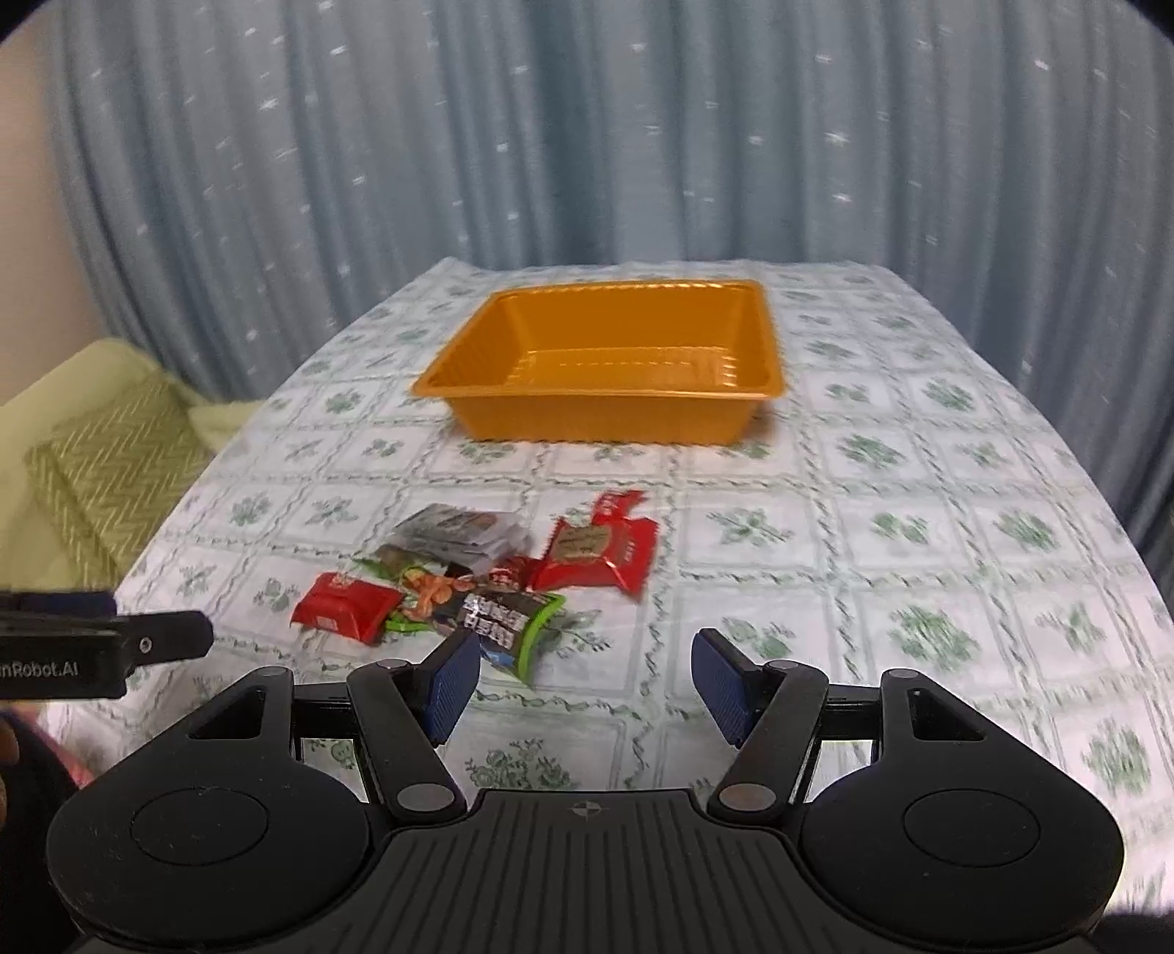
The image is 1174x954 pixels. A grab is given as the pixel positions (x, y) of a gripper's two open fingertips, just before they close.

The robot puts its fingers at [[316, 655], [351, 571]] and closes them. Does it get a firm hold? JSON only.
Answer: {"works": true}

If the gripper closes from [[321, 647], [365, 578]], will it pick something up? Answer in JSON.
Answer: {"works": true}

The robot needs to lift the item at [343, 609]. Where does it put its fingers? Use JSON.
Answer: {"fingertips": [[335, 671], [344, 564]]}

